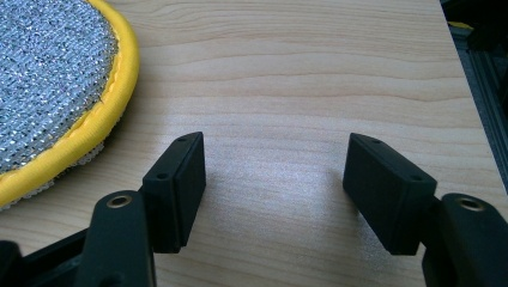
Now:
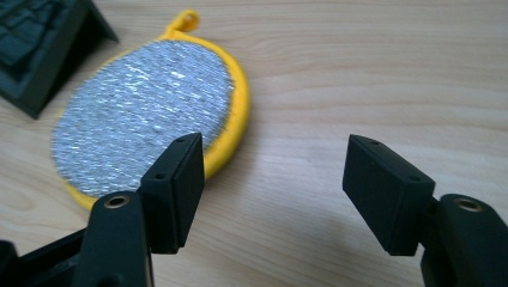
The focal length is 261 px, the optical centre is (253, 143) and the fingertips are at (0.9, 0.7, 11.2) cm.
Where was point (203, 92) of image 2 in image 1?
[69, 52]
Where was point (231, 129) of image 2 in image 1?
[108, 100]
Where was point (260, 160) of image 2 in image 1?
[156, 142]
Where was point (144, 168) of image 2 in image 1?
out of view
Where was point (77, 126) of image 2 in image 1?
out of view
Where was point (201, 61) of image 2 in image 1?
[71, 14]
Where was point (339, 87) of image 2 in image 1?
[254, 57]
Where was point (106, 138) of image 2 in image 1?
out of view
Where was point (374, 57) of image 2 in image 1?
[292, 27]
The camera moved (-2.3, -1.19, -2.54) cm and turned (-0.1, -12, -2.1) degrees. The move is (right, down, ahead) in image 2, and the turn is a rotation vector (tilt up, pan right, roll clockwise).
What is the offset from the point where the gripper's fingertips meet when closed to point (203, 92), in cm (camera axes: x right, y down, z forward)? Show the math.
Match in image 1: (69, 52)
Lens distortion: small
Without the rotation = (69, 52) rotated by (0.1, 12, 2.1) degrees = (144, 56)
Parallax in x = 144 - 203 = -59 px
Pixels from centre = 144 - 253 = -109 px
Depth = (focal length · move right - pixels from centre · move ahead) / parallax = (261 · (-2.3) - (-109) · (-2.54)) / (-59) = (-600.3 - 276.86) / (-59) = -877.16 / (-59) = 14.9 cm
Right of the camera = (x - centre x) · depth / focal length = (203 - 253) · 14.9 / 261 = -2.9 cm
Down from the camera = (y - centre y) · depth / focal length = (92 - 143) · 14.9 / 261 = -2.9 cm
From the fingertips = (right, down, depth) - fingertips = (-2.9, -2.9, 14.9) - (0.9, 0.7, 11.2) = (-3.8, -3.6, 3.7) cm
Between the fingers? no
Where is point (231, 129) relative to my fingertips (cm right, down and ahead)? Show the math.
Match in image 1: (108, 100)
Lens distortion: small
Without the rotation = (108, 100) rotated by (0.1, 12, 2.1) degrees = (174, 99)
Parallax in x = 174 - 231 = -57 px
Pixels from centre = 174 - 253 = -79 px
Depth = (focal length · move right - pixels from centre · move ahead) / parallax = (261 · (-2.3) - (-79) · (-2.54)) / (-57) = (-600.3 - 200.66) / (-57) = -800.96 / (-57) = 14.1 cm
Right of the camera = (x - centre x) · depth / focal length = (231 - 253) · 14.1 / 261 = -1.2 cm
Down from the camera = (y - centre y) · depth / focal length = (129 - 143) · 14.1 / 261 = -0.8 cm
From the fingertips = (right, down, depth) - fingertips = (-1.2, -0.8, 14.1) - (0.9, 0.7, 11.2) = (-2.1, -1.5, 2.9) cm
Between the fingers? no
